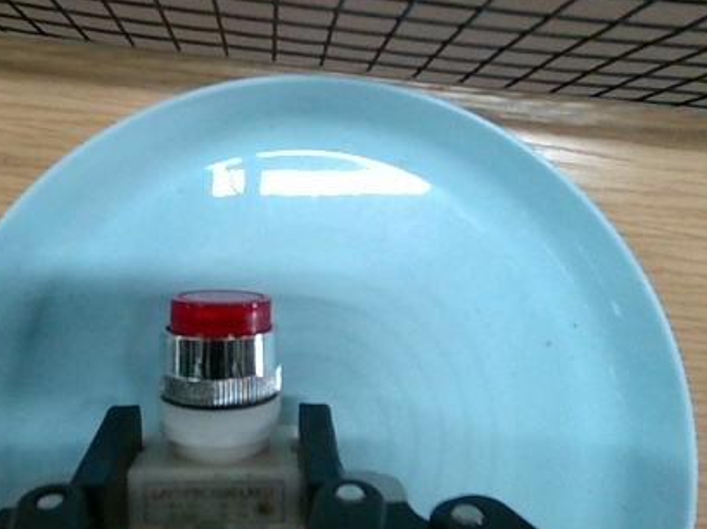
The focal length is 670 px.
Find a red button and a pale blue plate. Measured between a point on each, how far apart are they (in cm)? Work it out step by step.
Red button: pixel (204, 313), depth: about 14.4 cm
Pale blue plate: pixel (472, 320), depth: about 17.7 cm
Difference across the image: about 6.8 cm
Depth difference = 17.7 - 14.4 = 3.3 cm
Total distance = sqrt(difference across the image^2 + depth difference^2) = sqrt(6.8^2 + 3.3^2) = 7.6 cm
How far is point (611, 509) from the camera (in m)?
0.172
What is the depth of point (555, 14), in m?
0.127
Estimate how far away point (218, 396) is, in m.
0.139
